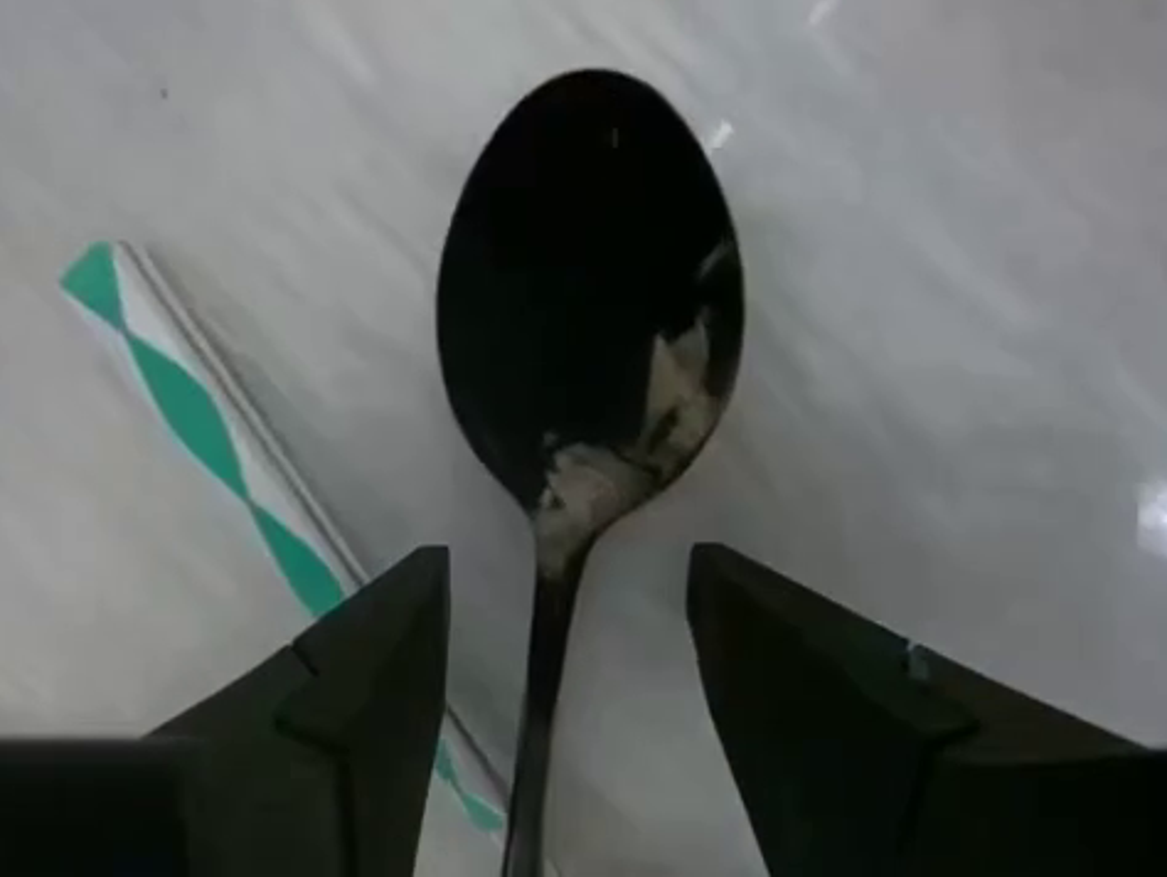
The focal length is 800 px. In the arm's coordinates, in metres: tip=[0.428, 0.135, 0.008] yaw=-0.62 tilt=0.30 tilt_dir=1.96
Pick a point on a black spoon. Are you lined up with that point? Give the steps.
Black spoon: pixel (592, 284)
Going straight down, the gripper lands at: (567, 570)
Error right in the image ≈ 0.002 m
Error up in the image ≈ 0.038 m
Image right, in the arm's axes = (cos(yaw), sin(yaw)) = (cos(-0.62), sin(-0.62)) = (0.814, -0.581)
Image up, in the arm's axes = (-sin(yaw), cos(yaw)) = (0.581, 0.814)
Move = error right × image right + error up × image up = 0.002 × (0.814, -0.581) + 0.038 × (0.581, 0.814) = (0.024, 0.030) m
New position = tip + move = (0.428, 0.135) + (0.024, 0.030) = (0.452, 0.165) m
Length of the move = √(0.024² + 0.030²) = 0.038 m
Lined up (within 0.02 m)? 0.038 ≥ 0.02, so no
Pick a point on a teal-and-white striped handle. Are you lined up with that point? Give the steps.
Teal-and-white striped handle: pixel (215, 459)
Going straight down, the gripper lands at: (567, 570)
Error right in the image ≈ -0.055 m
Error up in the image ≈ 0.012 m
Image right, in the arm's axes = (cos(yaw), sin(yaw)) = (cos(-0.62), sin(-0.62)) = (0.814, -0.581)
Image up, in the arm's axes = (-sin(yaw), cos(yaw)) = (0.581, 0.814)
Move = error right × image right + error up × image up = -0.055 × (0.814, -0.581) + 0.012 × (0.581, 0.814) = (-0.038, 0.042) m
New position = tip + move = (0.428, 0.135) + (-0.038, 0.042) = (0.390, 0.177) m
Length of the move = √((-0.038)² + 0.042²) = 0.057 m
Lined up (within 0.02 m)? 0.057 ≥ 0.02, so no
